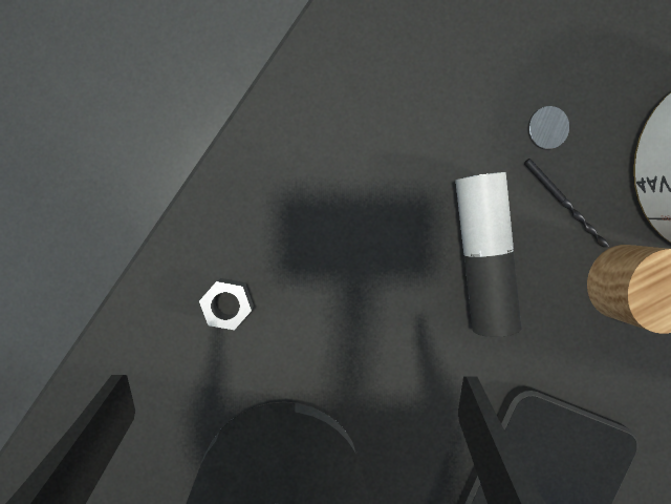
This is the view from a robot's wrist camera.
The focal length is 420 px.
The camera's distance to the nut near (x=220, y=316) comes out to 7.2 in.
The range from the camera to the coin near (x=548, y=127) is 7.6 in.
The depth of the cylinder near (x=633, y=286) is 7.0 in.
